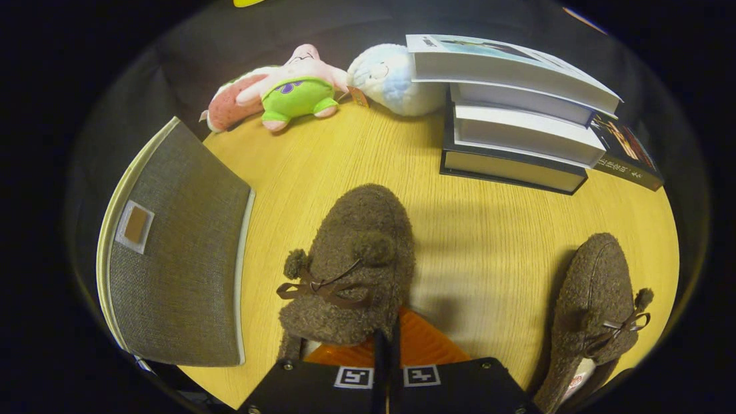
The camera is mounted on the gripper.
The point at (233, 317) vs the shoe at pixel (351, 268): how much deeper into the scene is the first?
[1] 1.5 in [2] 2.5 in
2
The point at (239, 246) vs the point at (506, 281): how much deeper into the scene is the first?
[1] 1.8 in [2] 1.0 in [3] 0.5 in [4] 3.2 in
4
The point at (266, 83) vs the point at (527, 233): how much deeper into the scene is the first?
[1] 10.7 in [2] 5.3 in [3] 2.7 in [4] 21.4 in
2
The point at (539, 353) vs the point at (409, 367): how much deeper into the scene is the first?
[1] 0.9 in [2] 1.6 in
2
